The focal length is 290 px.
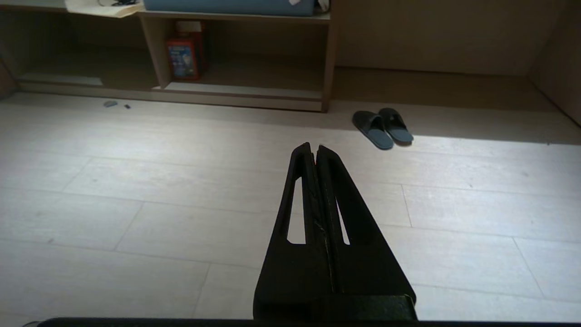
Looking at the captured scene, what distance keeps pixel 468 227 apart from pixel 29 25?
7.336ft

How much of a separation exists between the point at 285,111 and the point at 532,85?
56.01 inches

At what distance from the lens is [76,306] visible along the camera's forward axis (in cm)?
74.3

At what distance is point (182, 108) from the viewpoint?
1.435 m

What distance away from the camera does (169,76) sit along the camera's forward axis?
146.4cm

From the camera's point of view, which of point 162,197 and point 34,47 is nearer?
point 162,197

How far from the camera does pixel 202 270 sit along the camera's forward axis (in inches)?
32.36

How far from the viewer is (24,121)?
132.4 centimetres

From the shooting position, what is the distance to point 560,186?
1.090 m

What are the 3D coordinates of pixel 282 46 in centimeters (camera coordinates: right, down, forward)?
(-6.3, -69.1, 171.0)

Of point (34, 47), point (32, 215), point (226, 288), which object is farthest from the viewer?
point (34, 47)

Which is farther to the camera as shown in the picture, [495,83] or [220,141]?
[495,83]

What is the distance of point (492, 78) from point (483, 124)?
1.770 feet

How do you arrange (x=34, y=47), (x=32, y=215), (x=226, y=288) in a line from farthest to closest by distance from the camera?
(x=34, y=47) → (x=32, y=215) → (x=226, y=288)

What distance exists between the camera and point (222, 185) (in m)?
1.060

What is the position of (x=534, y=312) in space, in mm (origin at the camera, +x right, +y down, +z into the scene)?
(625, 385, 758)

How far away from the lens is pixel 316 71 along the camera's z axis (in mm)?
1590

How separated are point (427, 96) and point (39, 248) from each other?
5.676 ft

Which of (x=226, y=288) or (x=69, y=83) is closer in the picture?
(x=226, y=288)

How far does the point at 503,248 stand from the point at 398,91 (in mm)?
947

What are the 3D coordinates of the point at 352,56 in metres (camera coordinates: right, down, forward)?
(0.353, -0.642, 1.750)

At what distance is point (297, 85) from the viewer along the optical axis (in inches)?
57.98

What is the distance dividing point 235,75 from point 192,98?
26.0cm
